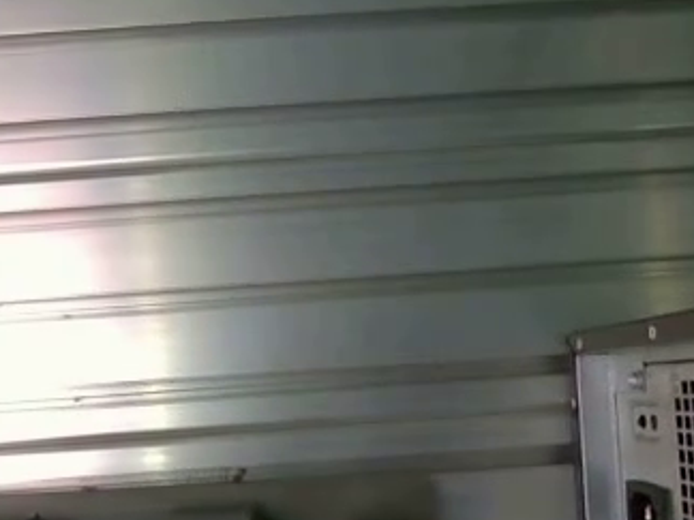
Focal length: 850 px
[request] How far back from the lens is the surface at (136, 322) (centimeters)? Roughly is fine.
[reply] 36 cm
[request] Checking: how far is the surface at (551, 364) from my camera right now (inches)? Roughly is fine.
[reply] 15 in
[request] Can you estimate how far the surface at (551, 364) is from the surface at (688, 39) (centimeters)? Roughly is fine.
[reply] 16 cm
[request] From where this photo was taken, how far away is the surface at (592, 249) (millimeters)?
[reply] 385 mm
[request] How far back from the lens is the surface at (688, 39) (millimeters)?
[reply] 403 mm
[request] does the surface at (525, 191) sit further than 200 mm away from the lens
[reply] yes
